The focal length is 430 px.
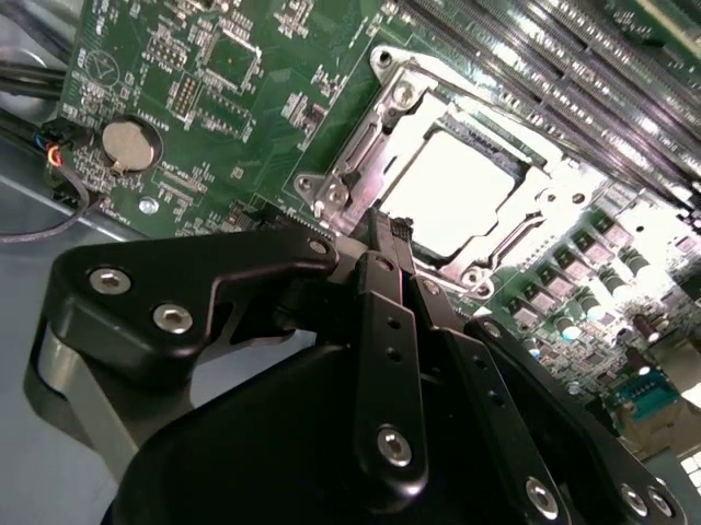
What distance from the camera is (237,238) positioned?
9.8cm

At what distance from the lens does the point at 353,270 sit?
0.393ft

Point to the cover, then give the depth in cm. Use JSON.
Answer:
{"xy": [362, 153], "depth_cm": 16.2}

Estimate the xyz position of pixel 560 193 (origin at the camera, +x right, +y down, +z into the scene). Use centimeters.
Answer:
(8.2, -2.6, 16.7)

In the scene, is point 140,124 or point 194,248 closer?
point 194,248

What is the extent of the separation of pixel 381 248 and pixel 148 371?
8.1 centimetres

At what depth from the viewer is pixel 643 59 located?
0.467 ft

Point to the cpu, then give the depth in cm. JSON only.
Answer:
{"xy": [449, 186], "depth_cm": 16.5}

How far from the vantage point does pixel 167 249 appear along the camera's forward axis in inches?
3.33

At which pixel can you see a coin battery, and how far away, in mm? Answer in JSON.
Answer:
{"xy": [129, 143], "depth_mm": 166}

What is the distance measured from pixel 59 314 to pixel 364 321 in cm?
5.3

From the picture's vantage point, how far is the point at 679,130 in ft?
0.504

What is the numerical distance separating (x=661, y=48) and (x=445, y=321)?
10.6 centimetres

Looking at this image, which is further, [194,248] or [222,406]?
[194,248]

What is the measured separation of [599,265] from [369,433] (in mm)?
166

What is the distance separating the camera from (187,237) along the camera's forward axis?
0.292 ft

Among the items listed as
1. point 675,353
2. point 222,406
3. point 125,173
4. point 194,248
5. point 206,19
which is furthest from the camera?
point 675,353

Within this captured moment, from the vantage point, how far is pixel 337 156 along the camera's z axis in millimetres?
167

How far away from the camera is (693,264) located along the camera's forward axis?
7.31 inches

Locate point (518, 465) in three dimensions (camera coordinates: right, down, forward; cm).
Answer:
(2.7, 3.3, 6.9)
